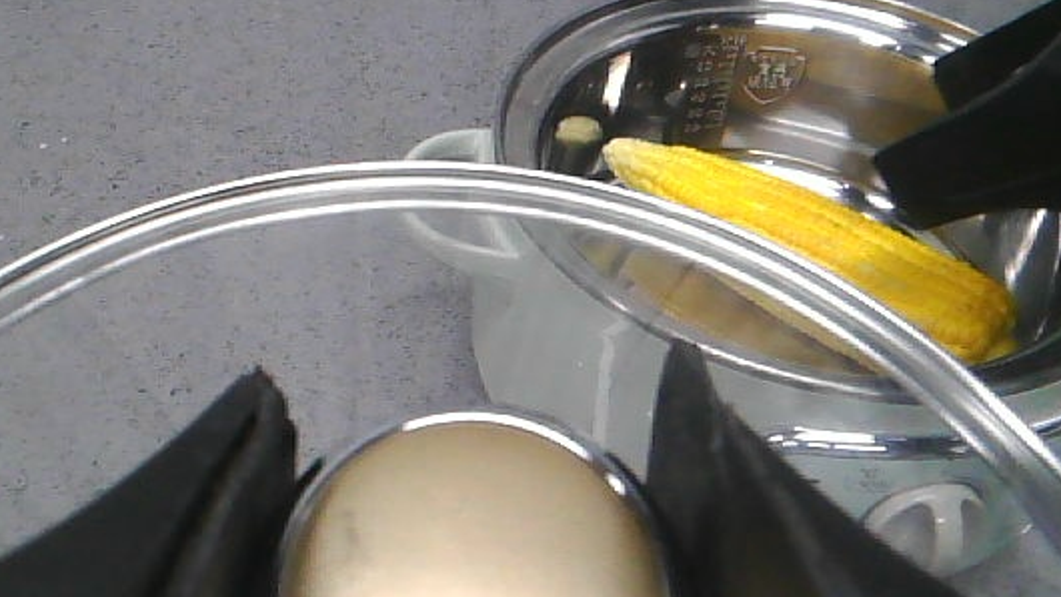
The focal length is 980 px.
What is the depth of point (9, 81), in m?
0.610
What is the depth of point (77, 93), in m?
0.605
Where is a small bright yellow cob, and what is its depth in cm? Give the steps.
Location: (937, 291)
Edge pixels: (634, 138), (1010, 335)
Size in pixels = √((1010 - 634)² + (335 - 138)²) = 424 px
Actual size ≈ 17.5 cm
Distance from the camera = focal length · actual size / size in pixels = 980 · 17.5 / 424 = 40.4 cm
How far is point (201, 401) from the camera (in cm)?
43.5
